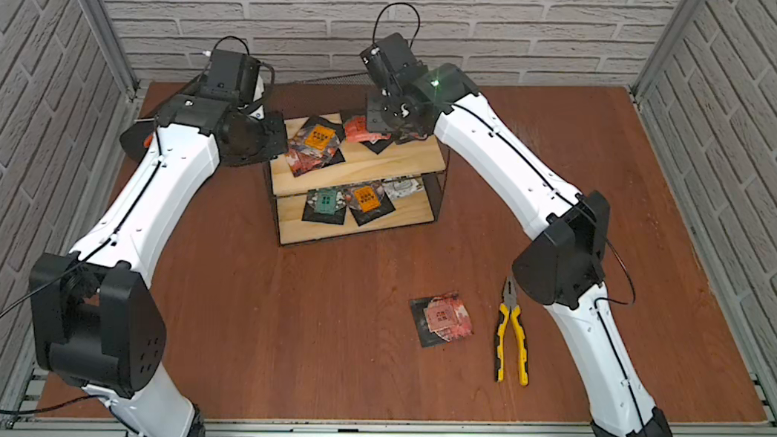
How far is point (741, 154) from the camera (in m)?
0.944
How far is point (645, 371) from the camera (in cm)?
84.9
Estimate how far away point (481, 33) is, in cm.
116.0
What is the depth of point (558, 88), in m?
1.240
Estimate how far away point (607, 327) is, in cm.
63.2
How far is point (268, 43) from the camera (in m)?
1.181
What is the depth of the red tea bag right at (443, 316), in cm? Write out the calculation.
Endpoints: (417, 324), (469, 309)
True size ≈ 9.1 cm
Size in the image = √((469 − 417)² + (324 − 309)²) = 54 px
Focal length ≈ 540 px
Depth = focal length × true size / size in the image = 540 × 9.1 / 54 = 91.0 cm
